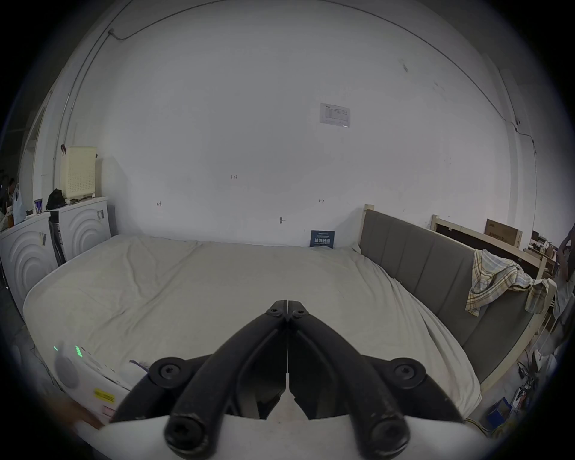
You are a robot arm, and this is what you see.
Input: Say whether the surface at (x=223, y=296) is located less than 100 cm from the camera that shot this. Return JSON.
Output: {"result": true}
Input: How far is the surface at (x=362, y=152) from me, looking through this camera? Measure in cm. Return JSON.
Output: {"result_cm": 108.6}
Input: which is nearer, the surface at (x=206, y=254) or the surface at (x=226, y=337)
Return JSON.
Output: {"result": "surface at (x=226, y=337)"}
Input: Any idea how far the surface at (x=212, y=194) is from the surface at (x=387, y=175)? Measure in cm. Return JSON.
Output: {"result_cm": 131.3}
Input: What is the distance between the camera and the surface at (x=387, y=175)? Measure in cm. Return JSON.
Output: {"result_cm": 113.6}
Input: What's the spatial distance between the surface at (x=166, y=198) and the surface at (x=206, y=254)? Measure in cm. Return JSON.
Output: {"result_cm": 62.4}
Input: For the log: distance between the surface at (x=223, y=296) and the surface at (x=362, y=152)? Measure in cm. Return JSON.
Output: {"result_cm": 124.1}
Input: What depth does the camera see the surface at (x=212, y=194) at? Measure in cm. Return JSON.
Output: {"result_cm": 110.6}
